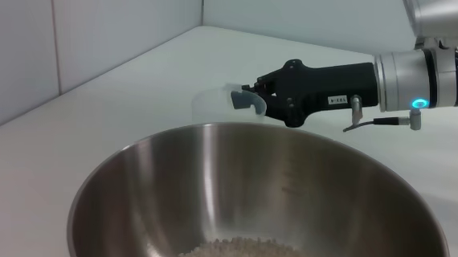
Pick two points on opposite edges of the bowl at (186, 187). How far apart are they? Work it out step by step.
Actual size ≈ 22.0 cm
Opposite edges: (73, 202), (424, 202)
Size in pixels = 424 - 73 = 351 px
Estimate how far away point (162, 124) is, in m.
0.58
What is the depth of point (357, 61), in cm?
83.6
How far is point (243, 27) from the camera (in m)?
0.96
